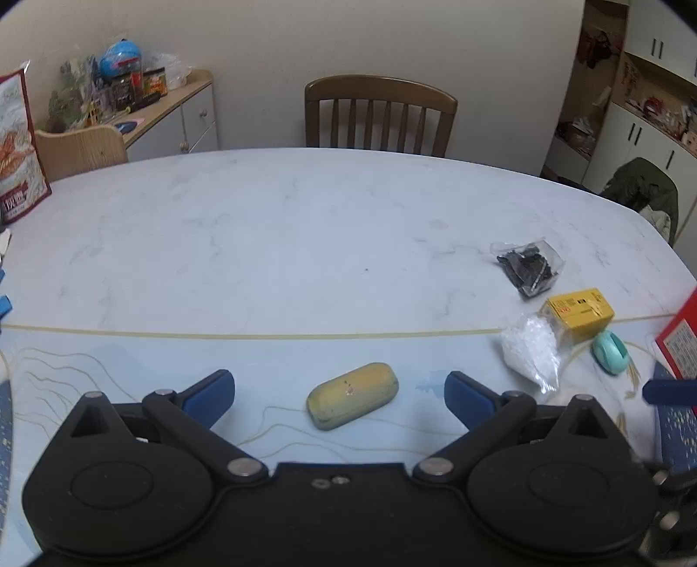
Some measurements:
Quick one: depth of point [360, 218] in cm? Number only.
30.3

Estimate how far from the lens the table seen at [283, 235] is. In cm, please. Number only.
27.7

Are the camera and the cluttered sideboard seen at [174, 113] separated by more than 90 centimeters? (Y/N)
N

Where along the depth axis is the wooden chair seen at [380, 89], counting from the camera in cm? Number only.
79.1

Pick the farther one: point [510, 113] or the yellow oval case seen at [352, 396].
point [510, 113]

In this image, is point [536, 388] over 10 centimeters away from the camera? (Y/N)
Y

